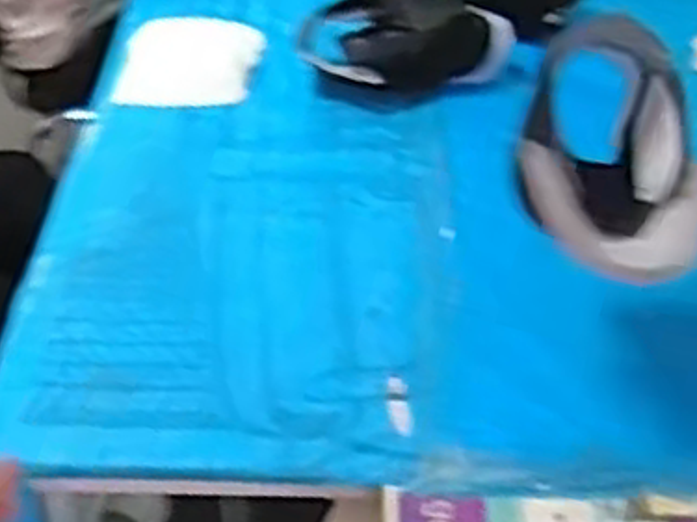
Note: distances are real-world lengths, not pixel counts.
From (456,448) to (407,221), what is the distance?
38.3 centimetres

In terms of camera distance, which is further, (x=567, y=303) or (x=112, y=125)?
(x=112, y=125)

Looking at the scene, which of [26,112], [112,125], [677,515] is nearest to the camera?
[677,515]

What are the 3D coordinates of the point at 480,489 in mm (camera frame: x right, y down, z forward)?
(131, 227, 1252)

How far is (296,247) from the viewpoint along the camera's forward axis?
1.504m

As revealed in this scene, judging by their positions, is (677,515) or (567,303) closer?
(677,515)

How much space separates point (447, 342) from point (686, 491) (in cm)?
31.5

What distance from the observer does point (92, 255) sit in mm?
1511

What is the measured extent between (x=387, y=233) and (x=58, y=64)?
121.4 centimetres

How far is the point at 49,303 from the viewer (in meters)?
1.447

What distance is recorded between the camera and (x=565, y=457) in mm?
1279

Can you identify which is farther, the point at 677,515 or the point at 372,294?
the point at 372,294

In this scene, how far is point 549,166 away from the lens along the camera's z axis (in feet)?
4.100

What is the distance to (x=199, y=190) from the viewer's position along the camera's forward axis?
159.8 centimetres

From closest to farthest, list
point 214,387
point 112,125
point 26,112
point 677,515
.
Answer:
1. point 677,515
2. point 214,387
3. point 112,125
4. point 26,112

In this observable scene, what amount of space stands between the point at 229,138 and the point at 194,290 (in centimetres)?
40.3

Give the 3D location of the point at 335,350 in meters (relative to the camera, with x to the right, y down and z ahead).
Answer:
(-0.014, 0.098, 1.384)

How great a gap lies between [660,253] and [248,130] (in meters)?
0.767

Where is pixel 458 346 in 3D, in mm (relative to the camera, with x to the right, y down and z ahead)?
(123, 96, 1411)

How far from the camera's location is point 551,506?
3.996 feet

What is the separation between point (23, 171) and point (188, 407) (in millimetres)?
803

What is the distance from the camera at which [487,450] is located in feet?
4.233

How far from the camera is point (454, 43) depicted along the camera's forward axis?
190.6 centimetres
